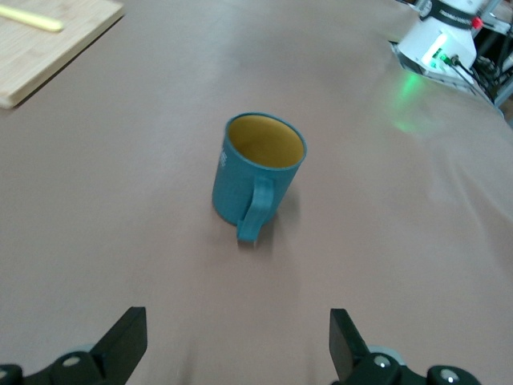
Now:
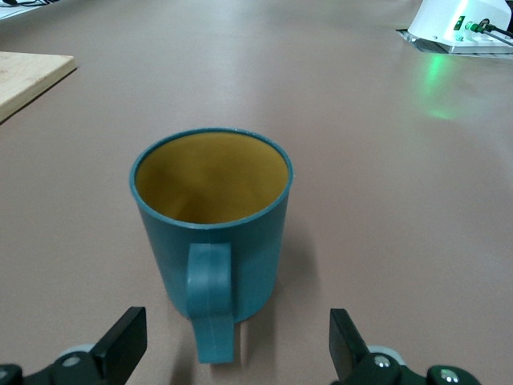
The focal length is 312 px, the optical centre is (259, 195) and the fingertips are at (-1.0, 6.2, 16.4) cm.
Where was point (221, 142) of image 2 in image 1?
[267, 122]
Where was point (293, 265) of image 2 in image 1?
[287, 204]
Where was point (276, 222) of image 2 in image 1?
[290, 176]
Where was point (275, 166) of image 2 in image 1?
[296, 145]
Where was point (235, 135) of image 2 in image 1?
[275, 120]
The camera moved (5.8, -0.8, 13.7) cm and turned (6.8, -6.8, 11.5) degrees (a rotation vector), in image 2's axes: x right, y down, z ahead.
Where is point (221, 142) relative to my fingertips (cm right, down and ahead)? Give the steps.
In image 1: (267, 122)
Lens distortion: small
Corrected for the turn = (267, 122) rotated by (-6.8, 6.8, -11.5) degrees = (293, 156)
Parallax in x = 293 − 221 = 72 px
Pixels from centre = 293 − 259 = 34 px
Depth = (focal length × move right − pixels from centre × move ahead) ÷ parallax = (312 × 5.8 − 34 × 13.7) ÷ 72 = (1809.6 − 465.8) ÷ 72 = 1343.8 ÷ 72 = 18.7 cm
Right of the camera = (x − centre x) × depth ÷ focal length = (221 − 259) × 18.7 ÷ 312 = -2.3 cm
Down from the camera = (y − centre y) × depth ÷ focal length = (142 − 195) × 18.7 ÷ 312 = -3.2 cm
From the fingertips = (right, down, depth) − fingertips = (-2.3, -3.2, 18.7) − (-1.0, 6.2, 16.4) = (-1.3, -9.4, 2.3) cm
Between the fingers? no
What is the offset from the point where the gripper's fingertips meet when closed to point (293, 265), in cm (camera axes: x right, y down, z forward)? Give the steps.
In image 1: (287, 204)
Lens distortion: small
Corrected for the turn = (287, 204) rotated by (-6.8, 6.8, -11.5) degrees = (330, 232)
Parallax in x = 330 − 293 = 37 px
Pixels from centre = 330 − 259 = 71 px
Depth = (focal length × move right − pixels from centre × move ahead) ÷ parallax = (312 × 5.8 − 71 × 13.7) ÷ 37 = (1809.6 − 972.7) ÷ 37 = 836.9 ÷ 37 = 22.6 cm
Right of the camera = (x − centre x) × depth ÷ focal length = (293 − 259) × 22.6 ÷ 312 = 2.5 cm
Down from the camera = (y − centre y) × depth ÷ focal length = (265 − 195) × 22.6 ÷ 312 = 5.1 cm
From the fingertips = (right, down, depth) − fingertips = (2.5, 5.1, 22.6) − (-1.0, 6.2, 16.4) = (3.5, -1.1, 6.2) cm
Between the fingers? no
